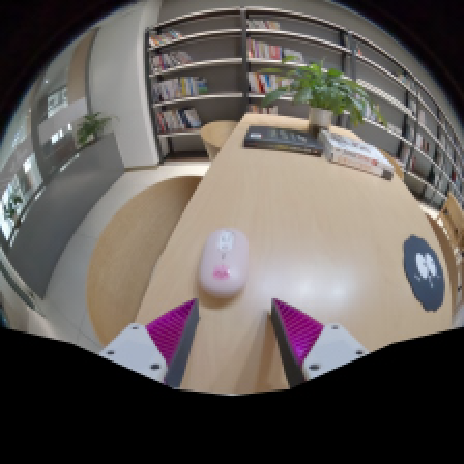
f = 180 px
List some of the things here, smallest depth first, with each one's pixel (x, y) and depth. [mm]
1. pink computer mouse: [224, 259]; 207 mm
2. wooden chair: [127, 251]; 359 mm
3. white book: [336, 148]; 430 mm
4. black book: [264, 137]; 502 mm
5. wooden chair: [214, 135]; 822 mm
6. white book: [191, 114]; 1767 mm

